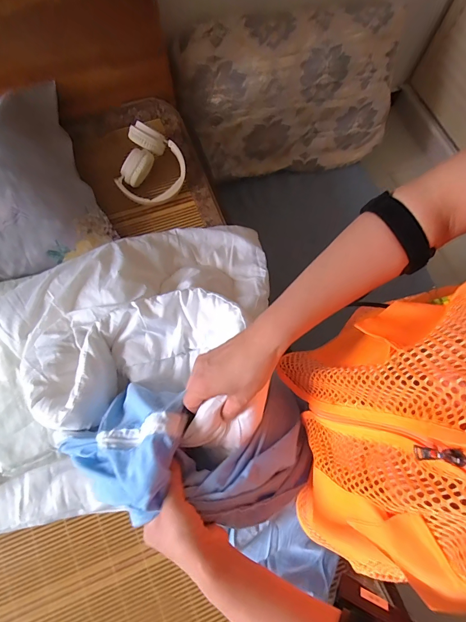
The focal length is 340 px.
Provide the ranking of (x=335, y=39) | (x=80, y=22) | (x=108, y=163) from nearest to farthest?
1. (x=80, y=22)
2. (x=108, y=163)
3. (x=335, y=39)

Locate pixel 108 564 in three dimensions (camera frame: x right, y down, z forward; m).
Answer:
(-0.235, 0.478, 0.630)

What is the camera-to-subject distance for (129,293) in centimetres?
66.1

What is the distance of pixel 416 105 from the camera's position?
4.848 ft

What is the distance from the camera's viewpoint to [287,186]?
51.45 inches

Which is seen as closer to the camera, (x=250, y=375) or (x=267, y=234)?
(x=250, y=375)

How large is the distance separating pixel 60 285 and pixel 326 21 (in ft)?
3.394

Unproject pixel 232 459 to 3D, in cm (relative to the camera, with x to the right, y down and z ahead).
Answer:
(-0.1, 17.0, 38.6)

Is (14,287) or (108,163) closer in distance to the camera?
(14,287)

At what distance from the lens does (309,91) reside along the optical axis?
106.7 centimetres

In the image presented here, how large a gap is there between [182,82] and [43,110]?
417mm

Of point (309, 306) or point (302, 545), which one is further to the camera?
point (302, 545)

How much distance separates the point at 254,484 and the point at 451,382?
243 mm

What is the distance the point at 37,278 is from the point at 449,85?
5.439ft

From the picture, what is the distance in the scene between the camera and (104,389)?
20.03 inches

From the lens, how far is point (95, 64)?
2.666 ft

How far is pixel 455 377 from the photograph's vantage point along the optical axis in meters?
0.222

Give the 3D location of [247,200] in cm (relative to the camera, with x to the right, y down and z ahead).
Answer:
(5.5, -41.2, 129.3)

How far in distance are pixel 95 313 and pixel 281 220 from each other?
0.902 meters

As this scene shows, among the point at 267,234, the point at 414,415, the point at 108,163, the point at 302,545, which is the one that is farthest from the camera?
the point at 267,234

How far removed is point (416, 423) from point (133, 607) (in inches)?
26.58

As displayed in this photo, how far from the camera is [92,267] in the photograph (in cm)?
68.5

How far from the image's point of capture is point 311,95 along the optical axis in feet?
3.527
